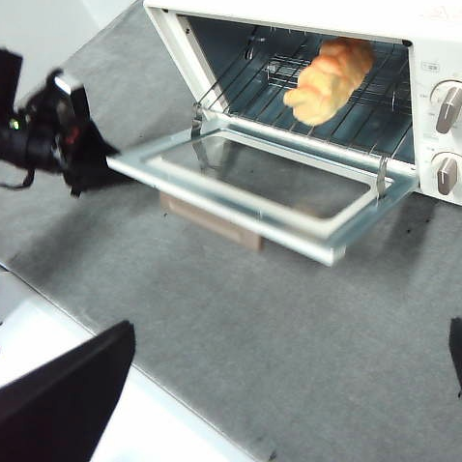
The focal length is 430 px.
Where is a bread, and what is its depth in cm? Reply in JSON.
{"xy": [340, 66], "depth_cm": 41.5}
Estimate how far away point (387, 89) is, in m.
0.54
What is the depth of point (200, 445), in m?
0.38
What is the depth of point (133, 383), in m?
0.43
